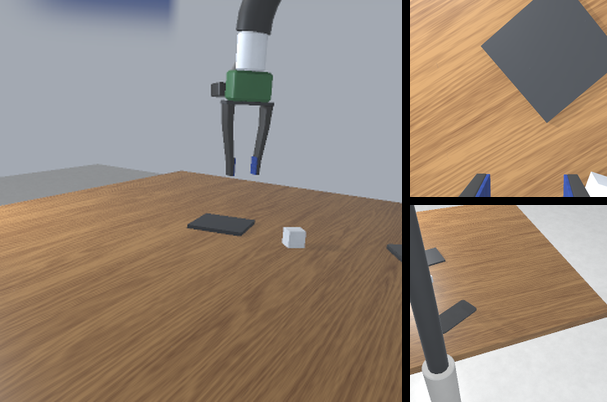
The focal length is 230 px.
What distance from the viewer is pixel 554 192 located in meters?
0.253

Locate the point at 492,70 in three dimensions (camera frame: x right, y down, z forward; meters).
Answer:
(-0.016, -0.031, 0.249)

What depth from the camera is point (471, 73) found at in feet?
0.826

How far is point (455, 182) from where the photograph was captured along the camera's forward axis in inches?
10.47

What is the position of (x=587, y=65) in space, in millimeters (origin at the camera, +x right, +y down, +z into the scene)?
(82, -35, 228)

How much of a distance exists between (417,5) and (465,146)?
159 millimetres

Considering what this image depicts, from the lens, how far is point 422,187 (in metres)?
0.271

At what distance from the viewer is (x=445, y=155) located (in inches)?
10.40

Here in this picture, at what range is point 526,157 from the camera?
0.831 ft

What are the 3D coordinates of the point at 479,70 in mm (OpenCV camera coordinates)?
(-31, -30, 250)

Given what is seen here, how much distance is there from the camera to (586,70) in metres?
0.229

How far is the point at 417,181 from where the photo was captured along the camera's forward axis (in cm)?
27.1

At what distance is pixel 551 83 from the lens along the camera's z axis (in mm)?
235
